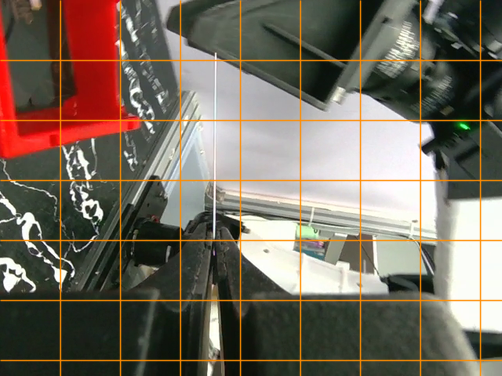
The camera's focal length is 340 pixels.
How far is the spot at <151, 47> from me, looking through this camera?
Approx. 447 mm.
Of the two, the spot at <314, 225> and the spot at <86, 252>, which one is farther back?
The spot at <314, 225>.
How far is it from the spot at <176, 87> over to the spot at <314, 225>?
Approx. 441 mm.
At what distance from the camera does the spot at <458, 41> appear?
Approx. 235 mm.
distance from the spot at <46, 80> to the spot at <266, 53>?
Approx. 201 mm.
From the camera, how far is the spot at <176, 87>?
Approx. 543 mm.
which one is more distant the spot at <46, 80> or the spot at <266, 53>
The spot at <46, 80>.
